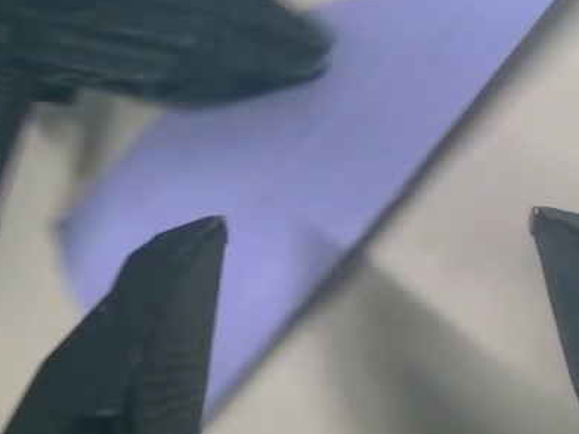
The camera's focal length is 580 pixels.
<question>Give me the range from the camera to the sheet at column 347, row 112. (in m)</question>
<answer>0.139 meters</answer>
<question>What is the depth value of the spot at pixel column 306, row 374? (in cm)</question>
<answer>13.3 centimeters</answer>
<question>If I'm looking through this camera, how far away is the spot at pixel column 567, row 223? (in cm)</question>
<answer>8.3 centimeters</answer>
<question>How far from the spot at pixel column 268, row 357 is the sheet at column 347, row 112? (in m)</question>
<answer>0.061 meters</answer>
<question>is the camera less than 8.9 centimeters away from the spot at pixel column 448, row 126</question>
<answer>No</answer>
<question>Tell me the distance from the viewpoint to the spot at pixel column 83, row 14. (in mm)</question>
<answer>131 millimeters</answer>
